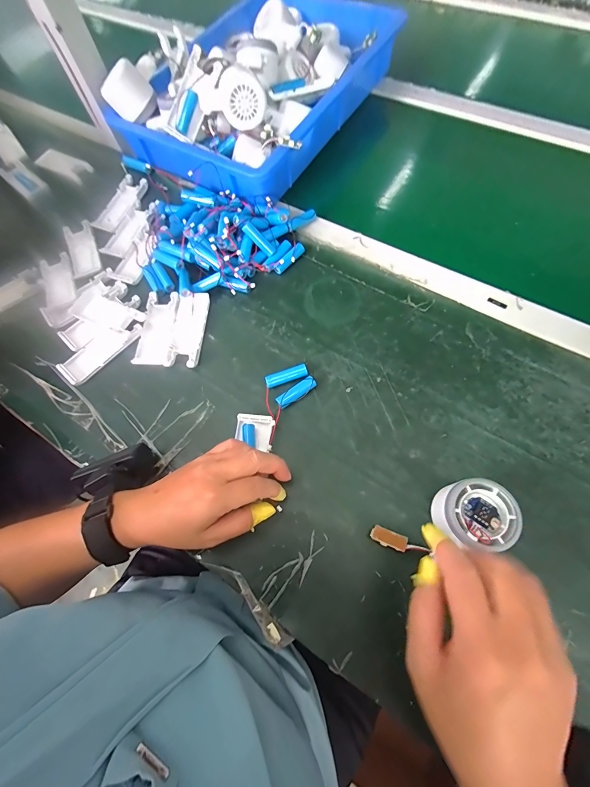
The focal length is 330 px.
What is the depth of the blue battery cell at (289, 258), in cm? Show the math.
Edge pixels: (275, 272), (303, 245)
True size ≈ 5.3 cm
Apparent size = sqrt((303 - 275)^2 + (272 - 245)^2) = 39 px
Depth = focal length * true size / apparent size = 330 * 5.3 / 39 = 44.8 cm
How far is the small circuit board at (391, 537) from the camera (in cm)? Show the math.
Edge pixels: (370, 531), (407, 547)
True size ≈ 3.8 cm
Apparent size = sqrt((407 - 370)^2 + (547 - 531)^2) = 40 px
Depth = focal length * true size / apparent size = 330 * 3.8 / 40 = 31.4 cm
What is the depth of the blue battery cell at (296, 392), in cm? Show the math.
Edge pixels: (277, 405), (315, 379)
True size ≈ 5.2 cm
Apparent size = sqrt((315 - 277)^2 + (405 - 379)^2) = 46 px
Depth = focal length * true size / apparent size = 330 * 5.2 / 46 = 37.3 cm
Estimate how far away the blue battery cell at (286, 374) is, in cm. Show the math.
Edge pixels: (265, 383), (307, 369)
True size ≈ 5.2 cm
Apparent size = sqrt((307 - 265)^2 + (383 - 369)^2) = 44 px
Depth = focal length * true size / apparent size = 330 * 5.2 / 44 = 39.0 cm
